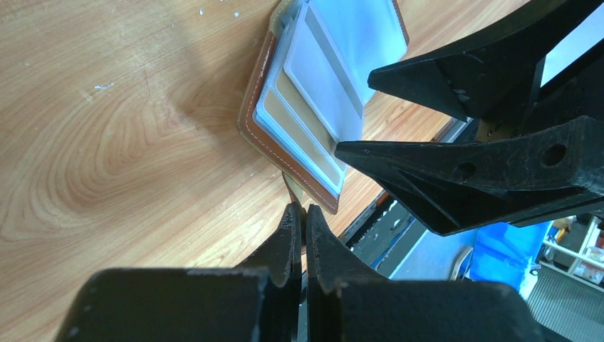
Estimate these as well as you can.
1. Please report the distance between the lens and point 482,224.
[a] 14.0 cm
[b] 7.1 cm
a
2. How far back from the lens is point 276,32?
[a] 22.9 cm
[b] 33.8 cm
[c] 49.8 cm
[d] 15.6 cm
d
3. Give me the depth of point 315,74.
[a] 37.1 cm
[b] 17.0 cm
b
